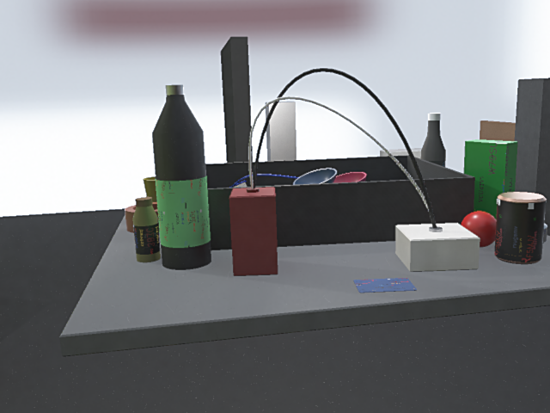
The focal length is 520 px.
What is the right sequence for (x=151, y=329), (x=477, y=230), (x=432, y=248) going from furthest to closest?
1. (x=477, y=230)
2. (x=432, y=248)
3. (x=151, y=329)

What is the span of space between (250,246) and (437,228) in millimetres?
318

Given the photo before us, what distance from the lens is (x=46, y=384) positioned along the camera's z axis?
2.172 m

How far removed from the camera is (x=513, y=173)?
1.045 m

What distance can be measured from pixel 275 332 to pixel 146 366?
1.758m

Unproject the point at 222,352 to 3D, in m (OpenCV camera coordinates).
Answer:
(-0.241, 0.665, 2.392)

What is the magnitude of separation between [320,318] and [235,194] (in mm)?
254

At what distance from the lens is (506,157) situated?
1022mm

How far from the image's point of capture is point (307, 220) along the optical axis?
101.2cm

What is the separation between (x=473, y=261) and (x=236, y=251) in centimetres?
38.3

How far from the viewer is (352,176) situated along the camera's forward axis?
1251 mm

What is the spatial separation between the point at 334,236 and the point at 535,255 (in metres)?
0.352

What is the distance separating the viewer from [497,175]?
1041mm

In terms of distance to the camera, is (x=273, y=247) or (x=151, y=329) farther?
(x=273, y=247)

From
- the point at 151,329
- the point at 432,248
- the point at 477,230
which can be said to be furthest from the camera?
the point at 477,230

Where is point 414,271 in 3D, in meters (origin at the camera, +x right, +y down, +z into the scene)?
(0.227, 0.105, 0.851)

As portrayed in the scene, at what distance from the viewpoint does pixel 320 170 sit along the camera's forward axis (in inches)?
47.95

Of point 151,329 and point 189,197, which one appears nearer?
point 151,329

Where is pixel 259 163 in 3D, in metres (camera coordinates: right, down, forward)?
(-0.040, -0.114, 1.376)

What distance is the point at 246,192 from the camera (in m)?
0.866

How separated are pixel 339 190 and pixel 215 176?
0.469m

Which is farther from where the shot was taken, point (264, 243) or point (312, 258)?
point (312, 258)

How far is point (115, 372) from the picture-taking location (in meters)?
2.249
